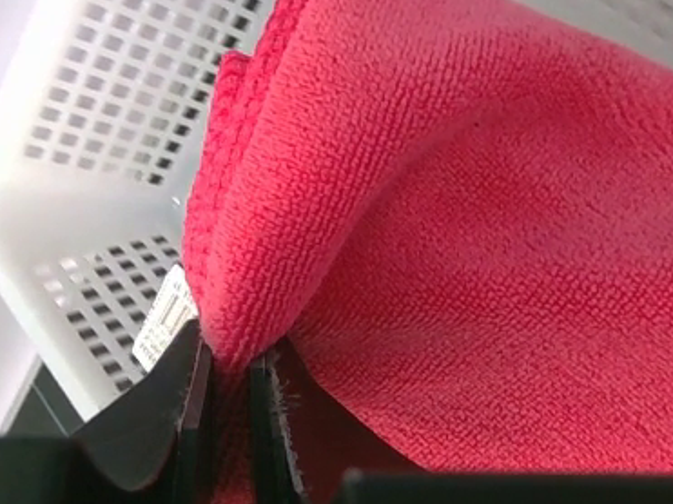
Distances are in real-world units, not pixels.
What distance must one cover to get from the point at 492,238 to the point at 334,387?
0.043 m

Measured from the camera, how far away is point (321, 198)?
0.389ft

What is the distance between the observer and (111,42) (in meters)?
0.307

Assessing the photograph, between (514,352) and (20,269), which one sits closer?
(514,352)

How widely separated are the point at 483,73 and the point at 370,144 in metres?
0.025

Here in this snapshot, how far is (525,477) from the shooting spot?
0.035 meters

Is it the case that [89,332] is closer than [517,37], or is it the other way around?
[517,37]

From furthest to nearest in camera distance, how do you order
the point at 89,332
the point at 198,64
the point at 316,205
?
the point at 198,64, the point at 89,332, the point at 316,205

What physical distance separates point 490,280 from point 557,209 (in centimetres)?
1.9

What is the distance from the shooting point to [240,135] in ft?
0.404

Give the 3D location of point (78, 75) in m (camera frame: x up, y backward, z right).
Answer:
(0.079, -0.306, -0.115)

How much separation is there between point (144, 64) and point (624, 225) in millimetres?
243

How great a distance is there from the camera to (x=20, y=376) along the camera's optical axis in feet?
1.582

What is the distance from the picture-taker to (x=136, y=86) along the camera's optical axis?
1.076 ft

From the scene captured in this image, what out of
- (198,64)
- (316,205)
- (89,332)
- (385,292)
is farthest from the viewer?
(198,64)

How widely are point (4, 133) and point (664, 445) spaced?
0.281 meters

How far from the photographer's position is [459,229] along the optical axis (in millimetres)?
144

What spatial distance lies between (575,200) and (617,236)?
0.035 feet

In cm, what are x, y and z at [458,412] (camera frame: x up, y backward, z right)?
(-3.2, -14.4, 2.3)

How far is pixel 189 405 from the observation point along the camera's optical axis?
0.095 metres

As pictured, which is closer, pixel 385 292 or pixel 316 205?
pixel 316 205

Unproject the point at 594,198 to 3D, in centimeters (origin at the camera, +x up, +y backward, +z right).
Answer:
(1.0, -14.5, 5.0)

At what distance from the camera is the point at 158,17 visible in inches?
12.27
